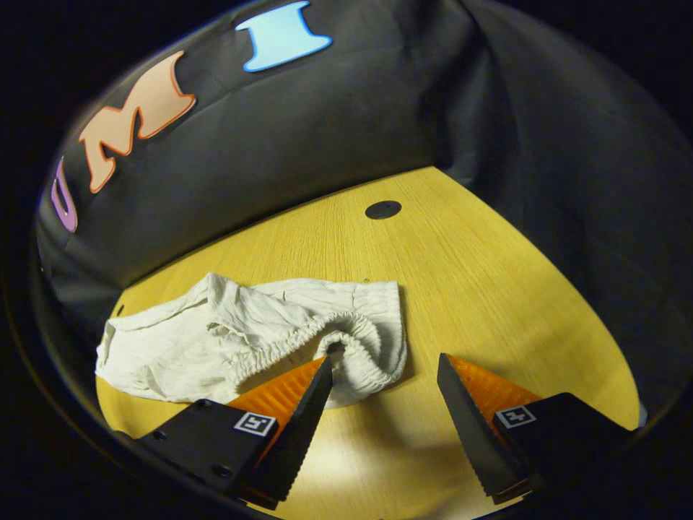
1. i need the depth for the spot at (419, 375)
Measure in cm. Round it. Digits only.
14
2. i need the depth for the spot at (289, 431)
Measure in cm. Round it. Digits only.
7
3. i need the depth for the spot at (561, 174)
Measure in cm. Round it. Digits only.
27
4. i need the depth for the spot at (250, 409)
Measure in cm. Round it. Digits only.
8
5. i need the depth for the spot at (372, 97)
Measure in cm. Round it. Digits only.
30
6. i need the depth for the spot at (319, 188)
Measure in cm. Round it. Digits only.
44
